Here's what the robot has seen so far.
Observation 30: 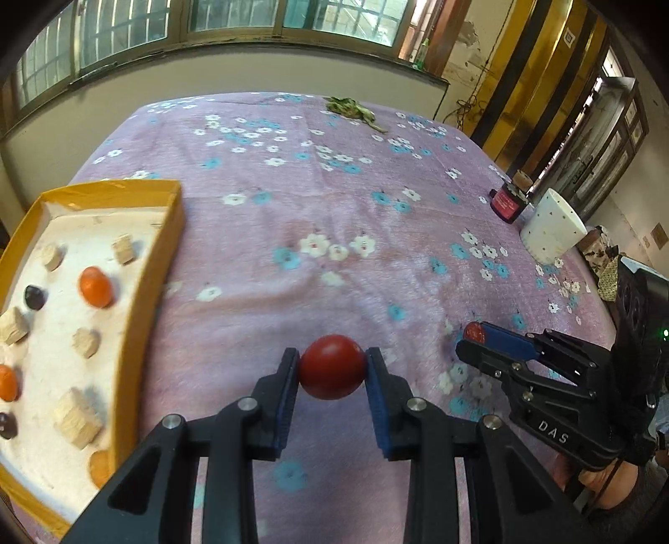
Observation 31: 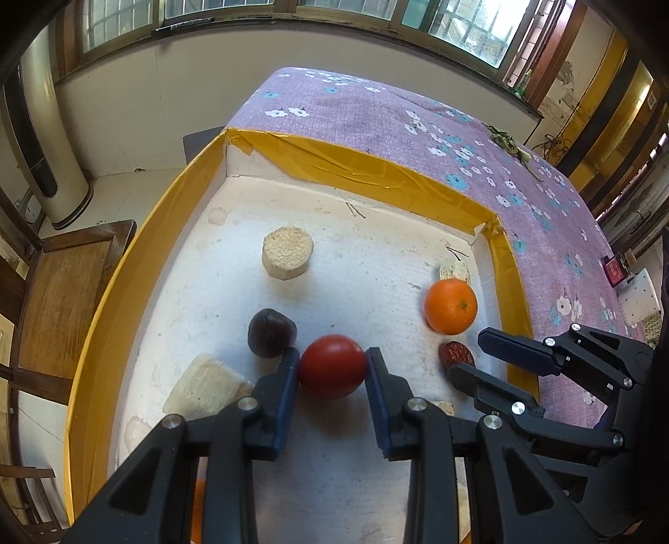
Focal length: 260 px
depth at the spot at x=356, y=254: 16.9 centimeters
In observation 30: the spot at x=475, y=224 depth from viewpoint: 32.4 centimeters
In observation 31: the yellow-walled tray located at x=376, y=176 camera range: 17.5 centimeters
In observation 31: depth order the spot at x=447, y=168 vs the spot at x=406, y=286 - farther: the spot at x=447, y=168
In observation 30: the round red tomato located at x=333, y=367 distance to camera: 10.3 centimeters
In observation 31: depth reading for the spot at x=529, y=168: 38.4 centimeters
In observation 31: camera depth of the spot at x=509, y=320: 15.0 centimeters
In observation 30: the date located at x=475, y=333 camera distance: 17.1 centimeters
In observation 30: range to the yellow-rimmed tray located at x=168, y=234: 17.9 centimeters
